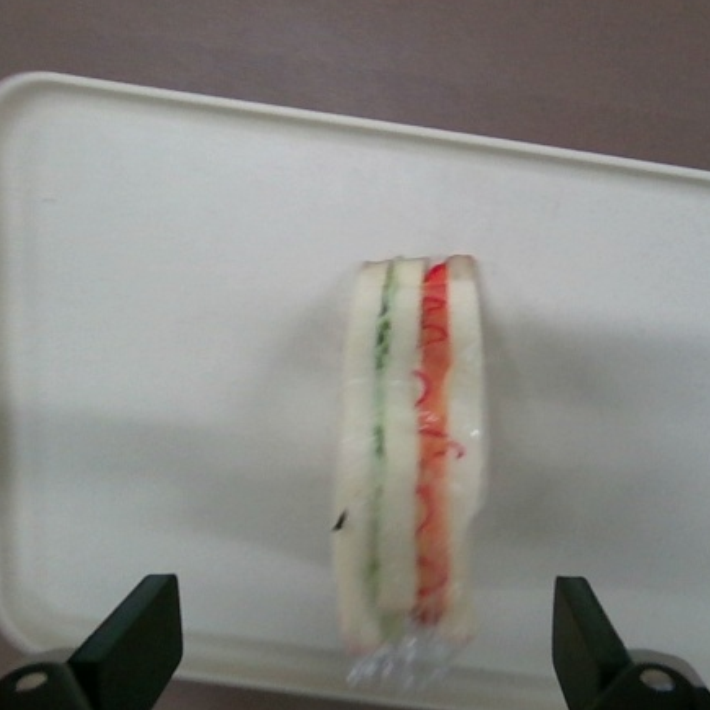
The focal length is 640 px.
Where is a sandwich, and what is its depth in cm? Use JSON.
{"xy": [413, 456], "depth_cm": 21.4}
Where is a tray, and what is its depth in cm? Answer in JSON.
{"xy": [139, 309], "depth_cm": 27.0}
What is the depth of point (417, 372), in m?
0.224
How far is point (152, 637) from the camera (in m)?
0.134
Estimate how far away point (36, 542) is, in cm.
29.9
